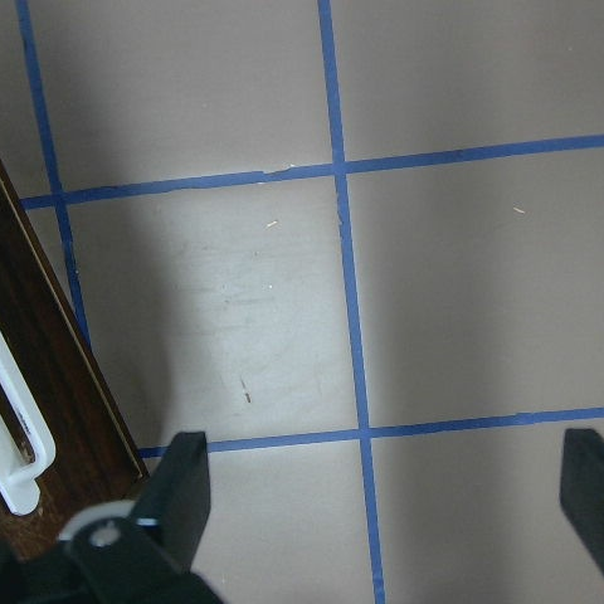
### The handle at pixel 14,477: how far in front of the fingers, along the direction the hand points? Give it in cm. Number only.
18

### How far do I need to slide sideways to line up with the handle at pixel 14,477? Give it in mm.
left by 218

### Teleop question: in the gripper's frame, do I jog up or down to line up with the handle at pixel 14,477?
down

